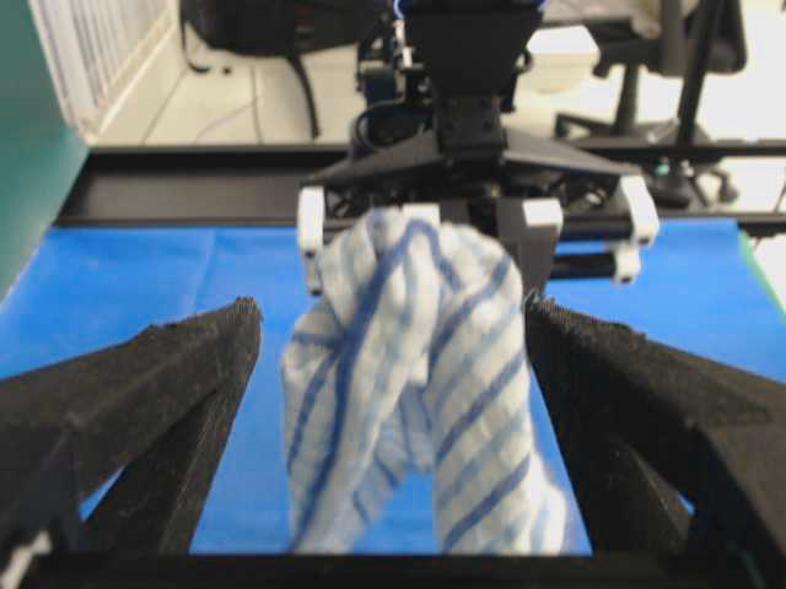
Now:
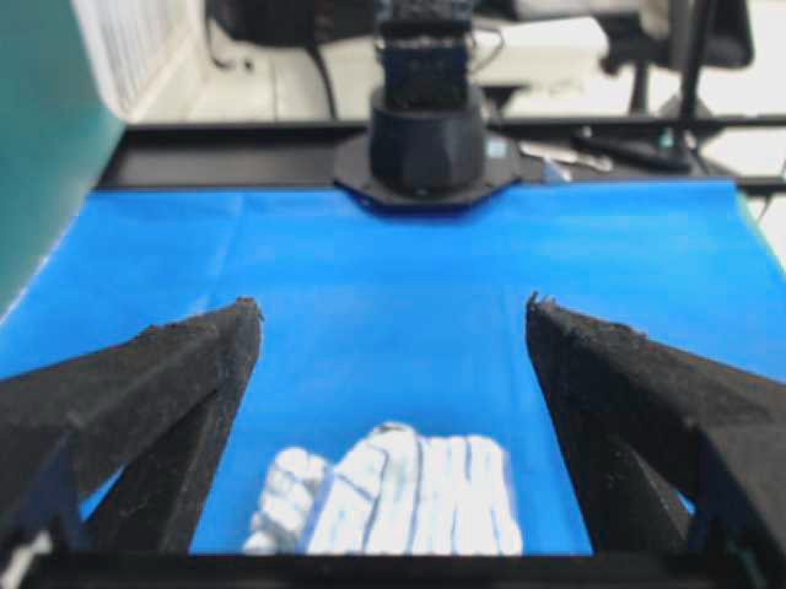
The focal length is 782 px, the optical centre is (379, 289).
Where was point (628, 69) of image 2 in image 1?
[616, 71]
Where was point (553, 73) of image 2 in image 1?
[542, 83]
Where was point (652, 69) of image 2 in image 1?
[642, 71]
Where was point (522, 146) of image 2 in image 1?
hidden
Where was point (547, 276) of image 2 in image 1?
hidden
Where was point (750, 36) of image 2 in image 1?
[742, 40]
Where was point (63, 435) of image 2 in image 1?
on the gripper
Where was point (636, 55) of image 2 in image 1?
[625, 56]
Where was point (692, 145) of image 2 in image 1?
[689, 172]
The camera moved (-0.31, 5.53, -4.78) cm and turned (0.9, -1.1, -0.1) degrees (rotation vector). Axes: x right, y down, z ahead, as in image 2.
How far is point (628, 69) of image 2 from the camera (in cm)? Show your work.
Same point in image 1: (616, 71)
Lens distortion: small
Without the rotation = (616, 71) rotated by (-0.9, 1.1, 0.1) degrees = (632, 83)
Parallax in y = 83 - 69 = 14 px
Pixels from centre = 83 - 289 = -206 px
Depth = (focal length · move down - pixels from centre · move ahead) / parallax = (782 · 5.53 - (-206) · (-4.78)) / 14 = (4324.46 - 984.68) / 14 = 3339.78 / 14 = 238.6 cm
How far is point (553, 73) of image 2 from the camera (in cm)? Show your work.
Same point in image 1: (542, 83)
Lens distortion: small
Without the rotation = (542, 83) rotated by (-0.9, 1.1, 0.1) degrees = (557, 96)
Parallax in y = 96 - 73 = 23 px
Pixels from centre = 96 - 289 = -193 px
Depth = (focal length · move down - pixels from centre · move ahead) / parallax = (782 · 5.53 - (-193) · (-4.78)) / 23 = (4324.46 - 922.54) / 23 = 3401.92 / 23 = 147.9 cm
